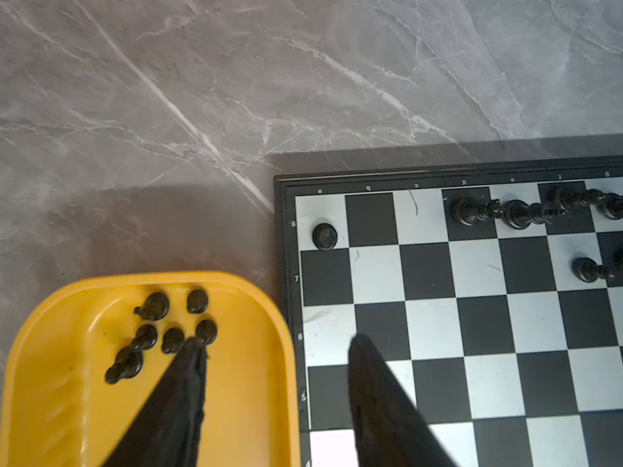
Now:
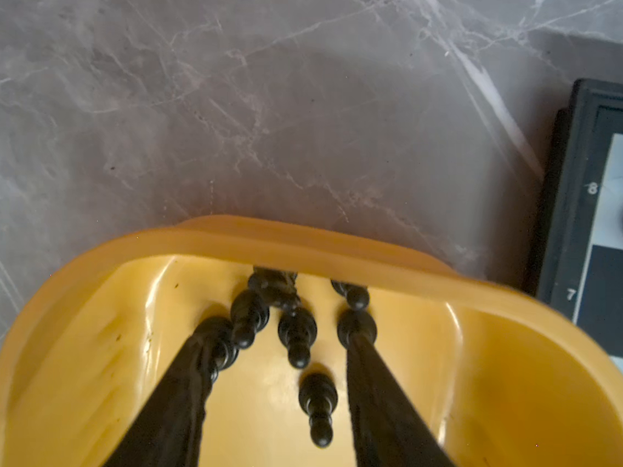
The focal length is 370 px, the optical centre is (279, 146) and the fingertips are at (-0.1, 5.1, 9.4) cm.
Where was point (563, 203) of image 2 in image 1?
[282, 234]
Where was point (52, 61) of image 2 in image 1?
[25, 223]
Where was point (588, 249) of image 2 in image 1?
[298, 253]
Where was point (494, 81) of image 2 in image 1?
[253, 182]
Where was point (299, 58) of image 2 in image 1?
[156, 192]
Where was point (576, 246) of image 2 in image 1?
[293, 253]
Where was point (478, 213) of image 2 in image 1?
[260, 250]
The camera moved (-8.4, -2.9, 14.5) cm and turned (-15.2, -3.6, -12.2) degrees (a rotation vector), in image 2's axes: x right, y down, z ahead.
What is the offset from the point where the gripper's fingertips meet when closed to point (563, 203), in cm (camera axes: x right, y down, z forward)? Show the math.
In image 1: (282, 234)
Lens distortion: small
Without the rotation = (282, 234) rotated by (15.2, 3.6, 12.2) degrees = (297, 136)
Parallax in x = 297 - 563 = -266 px
Pixels from centre = 297 - 279 = 18 px
Depth = (focal length × move right - pixels from centre × move ahead) / parallax = (370 × (-8.4) - 18 × 14.5) / (-266) = (-3108 - 261) / (-266) = -3369 / (-266) = 12.7 cm
Right of the camera ≈ 9.8 cm
Down from the camera ≈ 1.8 cm
Offset = (right, down, depth) - fingertips = (9.8, 1.8, 12.7) - (-0.1, 5.1, 9.4) = (9.9, -3.3, 3.3) cm
Between the fingers? no
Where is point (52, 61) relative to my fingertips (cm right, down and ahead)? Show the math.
In image 1: (25, 223)
Lens distortion: small, but non-square pixels can throw off triangulation
Depth ≈ 15.5 cm
Right of the camera ≈ -9.5 cm
Down from the camera ≈ -3.3 cm
Offset = (right, down, depth) - fingertips = (-9.5, -3.3, 15.5) - (-0.1, 5.1, 9.4) = (-9.4, -8.4, 6.1) cm
Between the fingers? no
